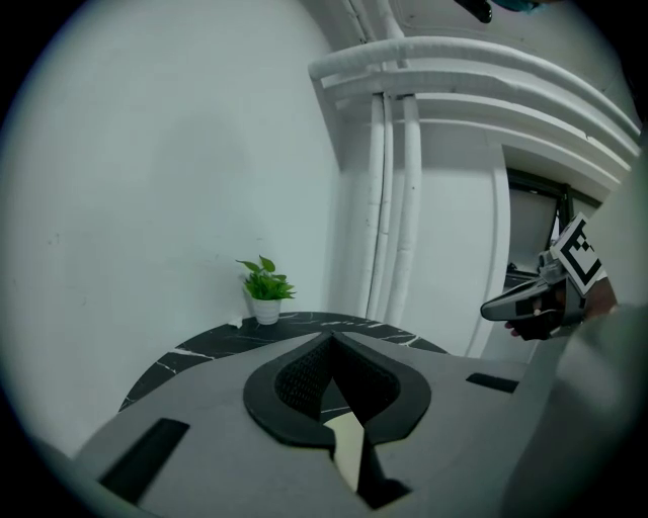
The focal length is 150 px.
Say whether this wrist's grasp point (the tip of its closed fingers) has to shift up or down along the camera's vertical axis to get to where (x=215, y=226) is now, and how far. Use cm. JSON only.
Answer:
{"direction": "up", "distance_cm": 14.7}

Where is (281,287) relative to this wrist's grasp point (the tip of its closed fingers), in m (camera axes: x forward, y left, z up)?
(0.405, 0.165, -0.049)

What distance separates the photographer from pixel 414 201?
2.119 ft

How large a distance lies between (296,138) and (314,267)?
68.3 centimetres

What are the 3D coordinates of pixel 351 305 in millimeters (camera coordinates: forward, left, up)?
(1012, -168, -319)

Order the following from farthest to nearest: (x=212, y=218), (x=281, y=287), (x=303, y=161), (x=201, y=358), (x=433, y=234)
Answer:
(x=433, y=234) → (x=303, y=161) → (x=281, y=287) → (x=212, y=218) → (x=201, y=358)

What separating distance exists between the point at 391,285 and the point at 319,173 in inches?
28.48

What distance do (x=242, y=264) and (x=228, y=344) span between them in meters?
0.255

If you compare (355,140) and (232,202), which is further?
(355,140)

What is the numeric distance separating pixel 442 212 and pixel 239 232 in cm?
101.2

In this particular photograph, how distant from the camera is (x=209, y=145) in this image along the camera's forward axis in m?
0.298

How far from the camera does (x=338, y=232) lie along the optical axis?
103.1 cm

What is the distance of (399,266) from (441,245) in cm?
33.6

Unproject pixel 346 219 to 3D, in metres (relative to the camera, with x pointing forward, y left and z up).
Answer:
(1.005, -0.131, 0.265)

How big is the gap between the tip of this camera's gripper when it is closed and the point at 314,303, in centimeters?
86.1

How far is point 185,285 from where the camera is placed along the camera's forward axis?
1.044ft

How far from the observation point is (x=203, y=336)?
346 millimetres

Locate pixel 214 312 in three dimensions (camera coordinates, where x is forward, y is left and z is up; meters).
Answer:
(0.398, 0.350, -0.167)

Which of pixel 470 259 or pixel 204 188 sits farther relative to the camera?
pixel 470 259

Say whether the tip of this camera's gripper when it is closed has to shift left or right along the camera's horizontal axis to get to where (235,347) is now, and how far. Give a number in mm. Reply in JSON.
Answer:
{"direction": "left", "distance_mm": 254}

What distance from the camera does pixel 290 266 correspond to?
697mm

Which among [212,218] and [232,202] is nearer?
[212,218]

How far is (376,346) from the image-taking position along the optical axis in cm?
8.2

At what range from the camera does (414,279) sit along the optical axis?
2.714ft

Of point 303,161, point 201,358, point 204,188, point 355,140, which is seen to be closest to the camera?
point 201,358

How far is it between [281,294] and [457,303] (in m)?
0.952

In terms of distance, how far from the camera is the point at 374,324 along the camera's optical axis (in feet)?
1.829
